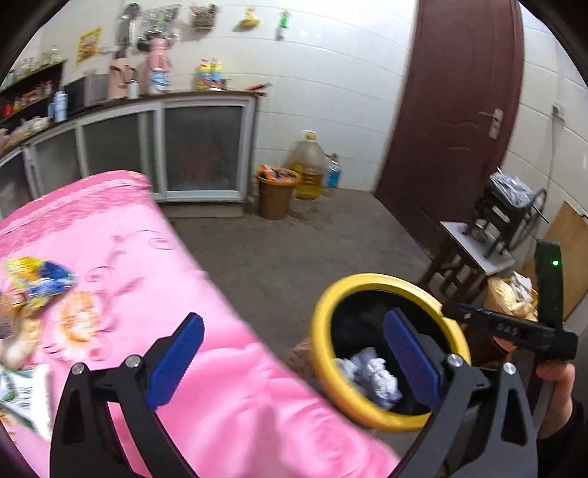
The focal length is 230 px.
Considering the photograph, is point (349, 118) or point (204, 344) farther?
point (349, 118)

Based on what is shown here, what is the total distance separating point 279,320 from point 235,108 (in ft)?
3.29

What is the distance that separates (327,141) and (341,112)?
0.28 meters

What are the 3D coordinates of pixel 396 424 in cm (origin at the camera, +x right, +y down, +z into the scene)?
(11.1, 18.7, 17.1)

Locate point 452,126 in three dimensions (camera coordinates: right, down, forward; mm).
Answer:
(1021, -797, 1018)

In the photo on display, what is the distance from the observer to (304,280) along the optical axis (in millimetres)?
1030

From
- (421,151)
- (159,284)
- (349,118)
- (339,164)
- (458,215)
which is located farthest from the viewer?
(339,164)

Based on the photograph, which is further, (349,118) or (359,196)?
(359,196)

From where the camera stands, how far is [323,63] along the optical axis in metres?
1.23

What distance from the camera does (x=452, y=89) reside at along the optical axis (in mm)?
914

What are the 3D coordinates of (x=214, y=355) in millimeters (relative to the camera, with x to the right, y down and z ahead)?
(-74, 97, 186)

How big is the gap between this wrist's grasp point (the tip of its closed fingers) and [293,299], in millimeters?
822

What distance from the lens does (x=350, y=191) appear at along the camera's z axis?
6.516ft

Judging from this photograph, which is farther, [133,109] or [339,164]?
[339,164]

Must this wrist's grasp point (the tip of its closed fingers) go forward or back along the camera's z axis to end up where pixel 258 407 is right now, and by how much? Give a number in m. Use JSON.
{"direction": "forward", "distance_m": 0.021}

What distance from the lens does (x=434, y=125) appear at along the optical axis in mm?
1174

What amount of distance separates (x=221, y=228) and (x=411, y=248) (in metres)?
1.24

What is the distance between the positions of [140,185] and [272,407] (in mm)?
577

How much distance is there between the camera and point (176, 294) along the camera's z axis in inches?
9.18

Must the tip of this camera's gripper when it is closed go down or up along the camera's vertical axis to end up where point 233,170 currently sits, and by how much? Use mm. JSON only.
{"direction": "up", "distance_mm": 472}

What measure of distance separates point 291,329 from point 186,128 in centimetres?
107.6

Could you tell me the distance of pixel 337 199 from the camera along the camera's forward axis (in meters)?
1.78

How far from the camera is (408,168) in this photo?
152.1cm

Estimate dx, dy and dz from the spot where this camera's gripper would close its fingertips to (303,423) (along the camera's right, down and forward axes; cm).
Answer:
(0.8, 10.8, 1.6)

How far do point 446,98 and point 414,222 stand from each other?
96.9cm

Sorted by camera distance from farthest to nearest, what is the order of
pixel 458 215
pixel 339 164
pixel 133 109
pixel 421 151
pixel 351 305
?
pixel 339 164 → pixel 421 151 → pixel 458 215 → pixel 133 109 → pixel 351 305

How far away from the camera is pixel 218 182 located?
1.19 meters
